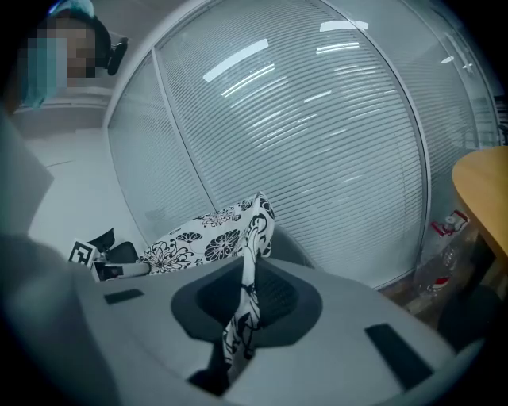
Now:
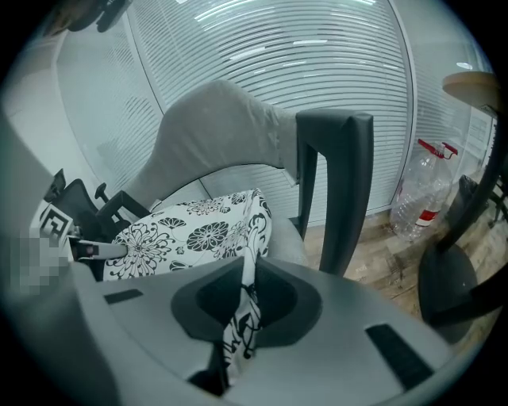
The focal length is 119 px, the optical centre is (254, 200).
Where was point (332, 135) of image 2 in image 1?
moved
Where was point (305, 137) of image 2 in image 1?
moved
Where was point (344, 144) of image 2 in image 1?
moved
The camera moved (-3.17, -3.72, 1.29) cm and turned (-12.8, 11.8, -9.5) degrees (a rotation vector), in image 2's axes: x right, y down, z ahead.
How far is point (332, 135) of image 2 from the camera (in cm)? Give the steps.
In image 1: it moved, so can't triangulate
Depth by eye ≈ 6.6 cm
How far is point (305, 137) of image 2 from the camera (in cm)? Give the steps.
In image 1: it moved, so can't triangulate
Depth by eye ≈ 11.6 cm
